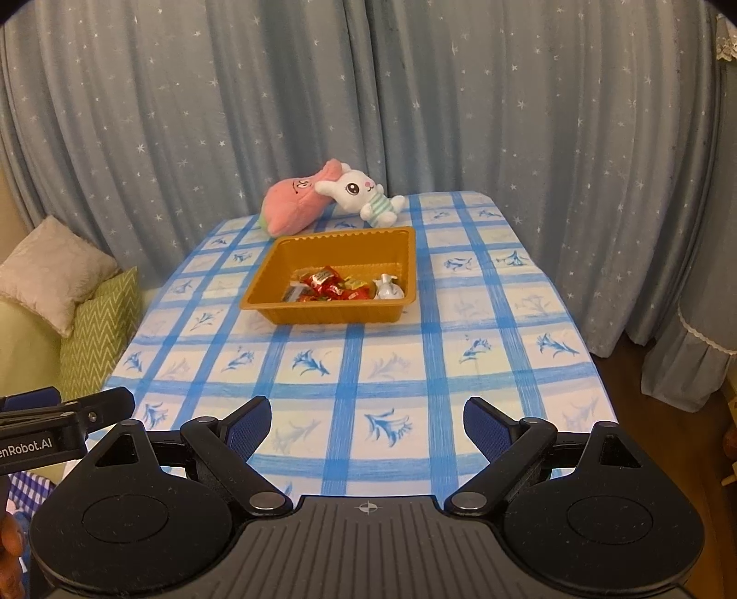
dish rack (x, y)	No dish rack in this image.
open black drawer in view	No.
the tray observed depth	553 millimetres.
